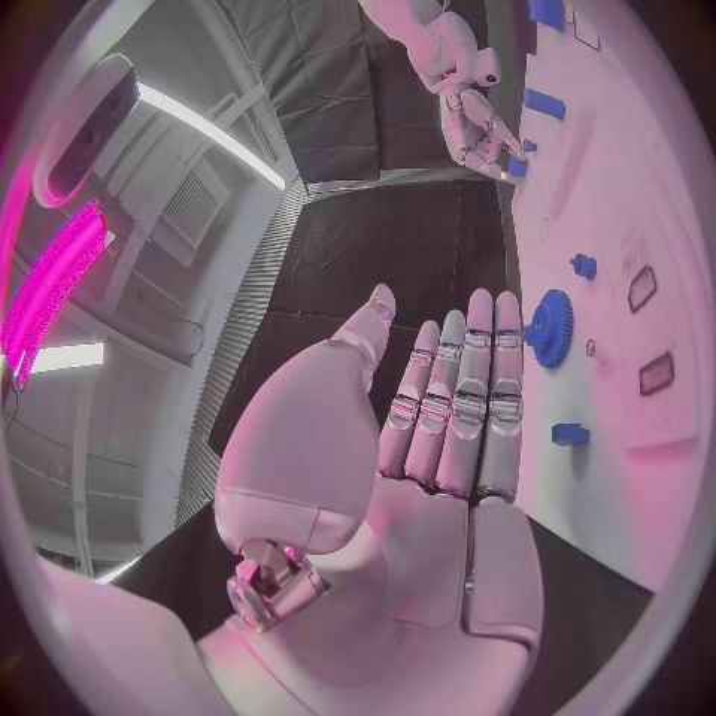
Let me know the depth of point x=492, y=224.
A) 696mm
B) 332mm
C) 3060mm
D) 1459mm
A)
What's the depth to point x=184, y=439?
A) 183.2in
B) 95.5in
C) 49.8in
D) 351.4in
C)
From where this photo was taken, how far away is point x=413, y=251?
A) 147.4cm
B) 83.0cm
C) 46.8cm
B)
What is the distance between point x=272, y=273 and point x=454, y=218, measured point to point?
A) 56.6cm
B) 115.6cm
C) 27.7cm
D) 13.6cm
B)
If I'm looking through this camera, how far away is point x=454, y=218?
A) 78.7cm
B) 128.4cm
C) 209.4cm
A)
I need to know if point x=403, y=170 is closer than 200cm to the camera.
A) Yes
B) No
A)
